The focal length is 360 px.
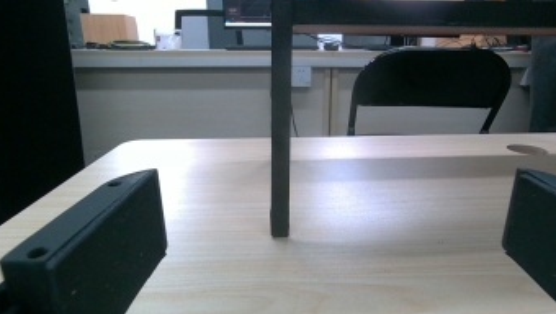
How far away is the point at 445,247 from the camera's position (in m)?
0.26

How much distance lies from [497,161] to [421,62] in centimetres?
55.7

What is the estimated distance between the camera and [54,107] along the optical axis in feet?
3.98

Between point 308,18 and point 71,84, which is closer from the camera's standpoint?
point 308,18

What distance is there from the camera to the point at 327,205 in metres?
0.33

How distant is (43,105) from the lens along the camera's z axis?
1197 millimetres

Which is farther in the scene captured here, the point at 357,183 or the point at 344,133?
the point at 344,133

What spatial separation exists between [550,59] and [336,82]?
78.5cm

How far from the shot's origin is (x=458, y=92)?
3.156ft

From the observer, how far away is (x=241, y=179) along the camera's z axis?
0.40 m

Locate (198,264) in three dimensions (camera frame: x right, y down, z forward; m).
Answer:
(-0.055, 0.074, 0.250)

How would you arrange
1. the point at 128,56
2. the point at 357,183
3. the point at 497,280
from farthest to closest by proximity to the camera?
1. the point at 128,56
2. the point at 357,183
3. the point at 497,280

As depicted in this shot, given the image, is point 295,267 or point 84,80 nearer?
point 295,267

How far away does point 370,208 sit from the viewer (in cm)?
32.5

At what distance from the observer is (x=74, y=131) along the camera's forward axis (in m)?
1.26

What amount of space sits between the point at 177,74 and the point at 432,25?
4.295ft

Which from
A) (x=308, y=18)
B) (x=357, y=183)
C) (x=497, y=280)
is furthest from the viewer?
(x=357, y=183)

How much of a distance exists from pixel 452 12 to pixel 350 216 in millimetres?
185

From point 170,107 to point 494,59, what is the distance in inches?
45.98

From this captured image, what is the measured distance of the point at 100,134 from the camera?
1516 mm

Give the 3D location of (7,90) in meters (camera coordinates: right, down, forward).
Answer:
(-0.834, -0.205, 1.142)

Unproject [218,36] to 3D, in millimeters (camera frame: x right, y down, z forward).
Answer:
(-361, -734, 2196)

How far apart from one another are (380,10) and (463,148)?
308 mm
